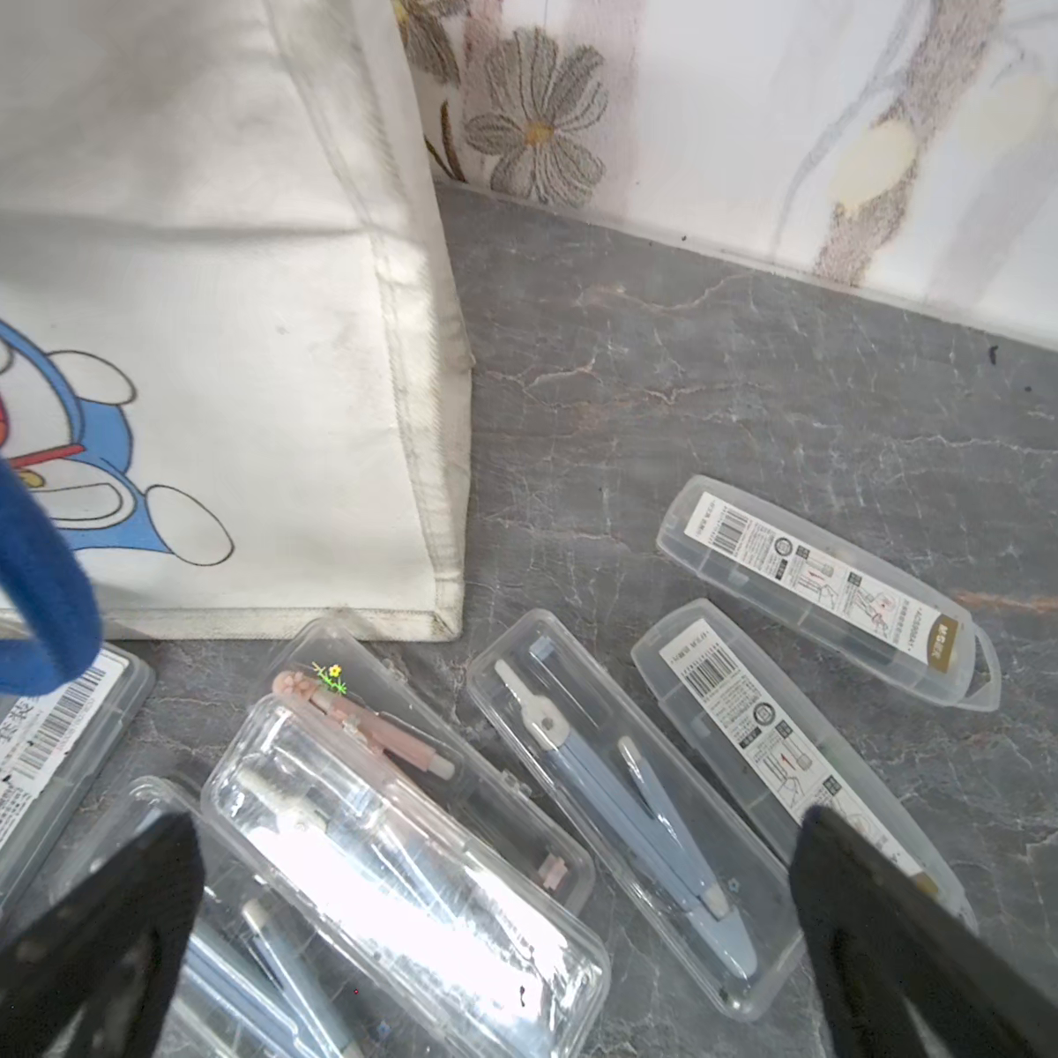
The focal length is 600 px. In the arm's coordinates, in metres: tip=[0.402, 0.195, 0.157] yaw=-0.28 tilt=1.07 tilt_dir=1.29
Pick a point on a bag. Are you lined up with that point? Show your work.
Bag: pixel (222, 274)
Spot straight below the gripper: (488, 908)
Offset right in the image ~ -0.060 m
Offset up in the image ~ 0.104 m
Image right, in the arm's axes = (cos(yaw), sin(yaw)) = (cos(-0.28), sin(-0.28)) = (0.961, -0.276)
Image up, in the arm's axes = (-sin(yaw), cos(yaw)) = (0.276, 0.961)
Move = offset right * image right + offset up * image up = -0.060 * (0.961, -0.276) + 0.104 * (0.276, 0.961) = (-0.029, 0.117) m
Goal = tip + move = (0.402, 0.195) + (-0.029, 0.117) = (0.373, 0.312) m
Length of the move = sqrt((-0.029)**2 + 0.117**2) = 0.121 m
Lined up (within 0.02 m)? 0.121 >= 0.02, so no
